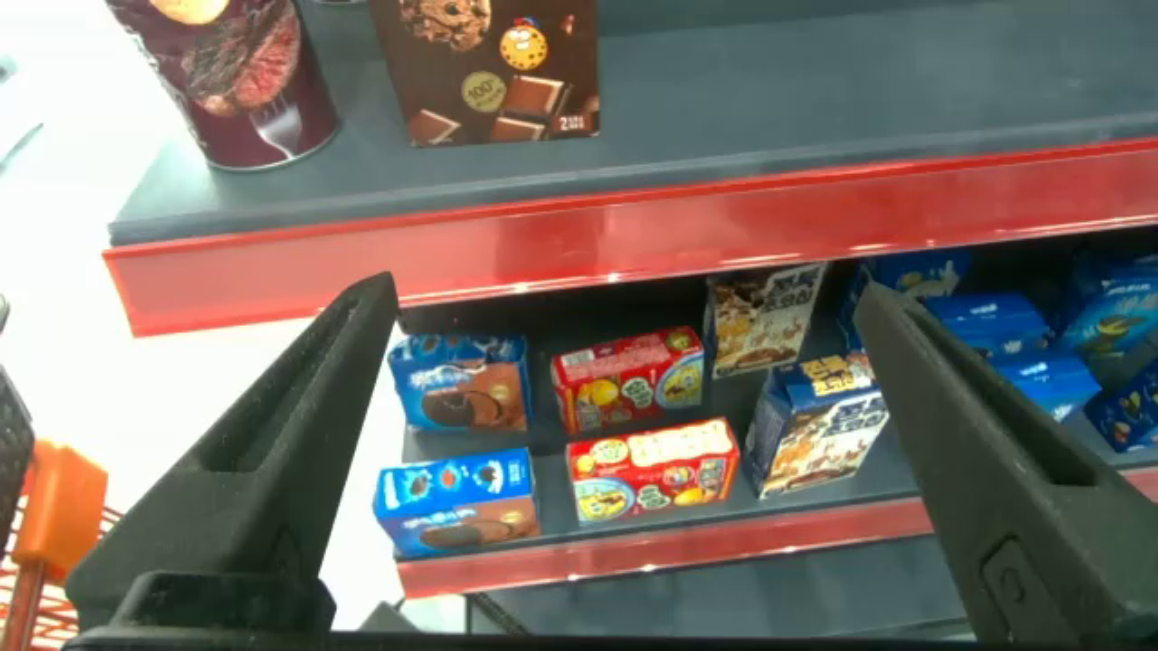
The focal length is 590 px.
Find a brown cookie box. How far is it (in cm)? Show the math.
Location: (485, 69)
Edge pixels: (389, 73), (597, 73)
Size in pixels = 597 − 389 = 208 px
Real size ≈ 8.7 cm
Depth = focal length × real size / size in pixels = 590 × 8.7 / 208 = 24.7 cm
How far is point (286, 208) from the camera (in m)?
0.245
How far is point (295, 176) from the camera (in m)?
0.260
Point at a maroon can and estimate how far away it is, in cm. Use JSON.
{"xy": [232, 76], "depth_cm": 23.2}
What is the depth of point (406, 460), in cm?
60.0
